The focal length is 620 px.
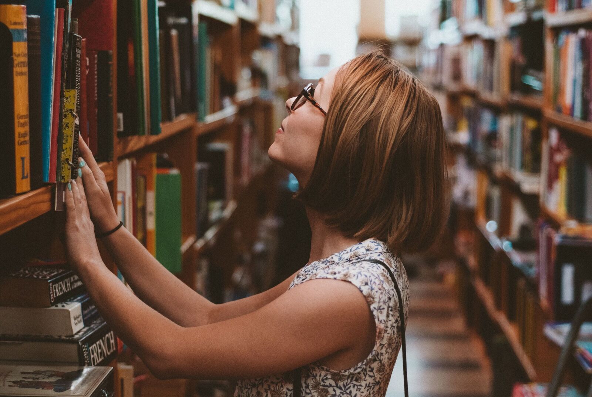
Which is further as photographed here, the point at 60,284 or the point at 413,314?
the point at 413,314

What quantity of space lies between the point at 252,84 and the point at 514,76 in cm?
174

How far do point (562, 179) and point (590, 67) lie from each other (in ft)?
1.56

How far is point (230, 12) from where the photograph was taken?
2.88 metres

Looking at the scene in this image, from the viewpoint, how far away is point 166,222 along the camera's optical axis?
1.62 meters

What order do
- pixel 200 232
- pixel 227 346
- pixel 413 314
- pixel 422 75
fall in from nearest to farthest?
1. pixel 227 346
2. pixel 200 232
3. pixel 413 314
4. pixel 422 75

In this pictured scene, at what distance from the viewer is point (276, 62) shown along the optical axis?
5.28m

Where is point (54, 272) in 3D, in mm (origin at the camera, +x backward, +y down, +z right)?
(-1025, 121, -397)

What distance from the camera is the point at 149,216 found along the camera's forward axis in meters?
1.56

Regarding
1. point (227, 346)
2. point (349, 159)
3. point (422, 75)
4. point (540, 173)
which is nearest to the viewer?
point (227, 346)

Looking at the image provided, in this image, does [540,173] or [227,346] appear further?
[540,173]

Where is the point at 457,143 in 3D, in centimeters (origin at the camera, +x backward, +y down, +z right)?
(-541, -48, 140)

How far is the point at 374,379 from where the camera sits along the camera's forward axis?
3.34 feet

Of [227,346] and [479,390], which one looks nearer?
[227,346]

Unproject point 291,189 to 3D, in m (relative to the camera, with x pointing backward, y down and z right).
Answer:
(-4.76, -0.07, -0.04)

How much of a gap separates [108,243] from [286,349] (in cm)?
42

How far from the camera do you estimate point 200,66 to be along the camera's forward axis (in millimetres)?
2205

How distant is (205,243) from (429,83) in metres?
5.63

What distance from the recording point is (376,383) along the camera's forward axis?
103 cm

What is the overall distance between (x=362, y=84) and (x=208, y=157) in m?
1.75

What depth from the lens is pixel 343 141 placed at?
1065 mm

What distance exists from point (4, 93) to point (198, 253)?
1.40 m

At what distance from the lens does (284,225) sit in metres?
4.09
